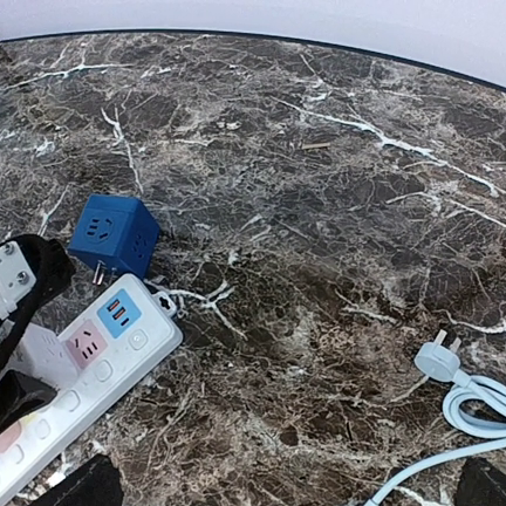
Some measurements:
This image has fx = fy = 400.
**Which way — right or left — should the gripper move to line up with the blue cube plug?**
left

**Using the wrist camera's axes, express the position of the blue cube plug at <116, 233> relative to the coloured power strip at <124, 334> as left/right, up/down and forward/back distances. Answer in m.**
0.008 to the left, 0.086 up and 0.001 forward

